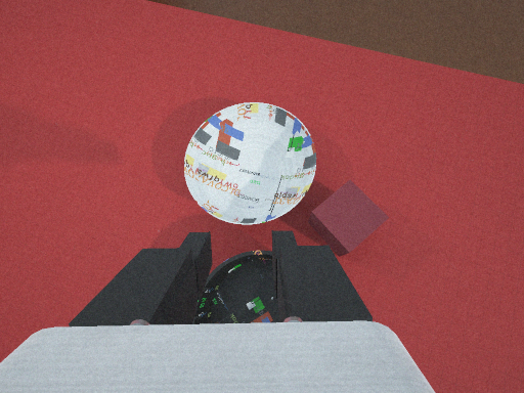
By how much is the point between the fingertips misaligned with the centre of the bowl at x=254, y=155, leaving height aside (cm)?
Around 9.7 cm.

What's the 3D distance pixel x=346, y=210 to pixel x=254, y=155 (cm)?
Around 12.4 cm.

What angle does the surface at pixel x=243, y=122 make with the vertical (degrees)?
Around 44 degrees.

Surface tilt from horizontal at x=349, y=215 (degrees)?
Around 0 degrees.

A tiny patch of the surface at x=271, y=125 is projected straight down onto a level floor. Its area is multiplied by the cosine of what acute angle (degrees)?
Around 44 degrees.

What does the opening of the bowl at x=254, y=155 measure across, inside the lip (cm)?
Around 12.9 cm.

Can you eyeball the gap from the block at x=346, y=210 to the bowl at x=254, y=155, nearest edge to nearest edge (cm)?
Around 1.5 cm.

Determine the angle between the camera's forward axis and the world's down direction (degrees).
Around 18 degrees.

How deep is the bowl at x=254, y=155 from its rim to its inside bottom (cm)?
Around 3.6 cm.

